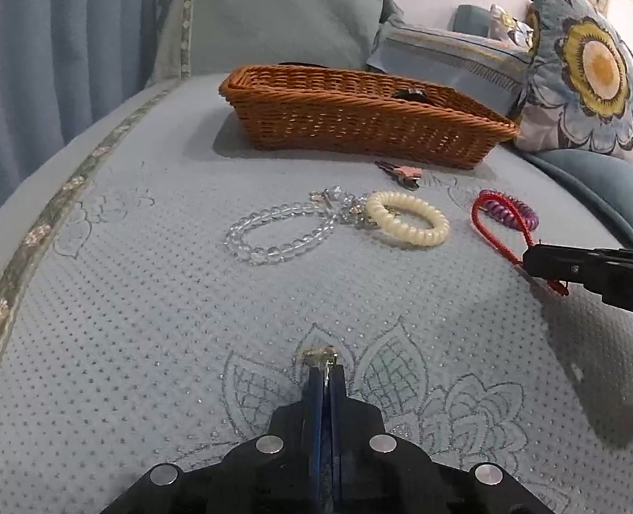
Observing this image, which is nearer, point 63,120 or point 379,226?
point 379,226

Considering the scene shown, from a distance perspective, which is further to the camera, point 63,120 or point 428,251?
point 63,120

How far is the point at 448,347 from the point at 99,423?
0.503ft

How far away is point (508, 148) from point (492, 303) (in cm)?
48.1

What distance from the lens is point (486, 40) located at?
0.630 m

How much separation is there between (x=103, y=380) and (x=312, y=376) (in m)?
0.089

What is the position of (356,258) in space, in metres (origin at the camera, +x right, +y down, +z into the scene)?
(0.022, 0.001, 0.186)

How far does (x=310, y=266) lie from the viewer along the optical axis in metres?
0.177

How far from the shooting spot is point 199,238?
0.191 m

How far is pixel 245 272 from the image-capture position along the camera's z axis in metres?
0.170

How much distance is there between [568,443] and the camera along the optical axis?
10.2 cm

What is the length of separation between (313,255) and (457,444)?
0.394 ft

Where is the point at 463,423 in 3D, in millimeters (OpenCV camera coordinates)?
(59, 65, 113)

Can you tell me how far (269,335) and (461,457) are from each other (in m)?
0.094

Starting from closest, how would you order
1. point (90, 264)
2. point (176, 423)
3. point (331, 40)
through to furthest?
point (176, 423) < point (90, 264) < point (331, 40)

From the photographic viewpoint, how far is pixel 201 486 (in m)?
0.059

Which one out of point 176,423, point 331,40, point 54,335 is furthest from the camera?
point 331,40

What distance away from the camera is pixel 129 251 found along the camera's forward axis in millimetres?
179

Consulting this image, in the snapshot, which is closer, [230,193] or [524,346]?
[524,346]

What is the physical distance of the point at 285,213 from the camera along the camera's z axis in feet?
0.714

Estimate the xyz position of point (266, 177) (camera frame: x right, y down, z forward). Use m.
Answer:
(-0.039, -0.063, 0.258)

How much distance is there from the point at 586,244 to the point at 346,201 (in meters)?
0.235

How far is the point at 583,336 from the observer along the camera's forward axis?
0.151 meters
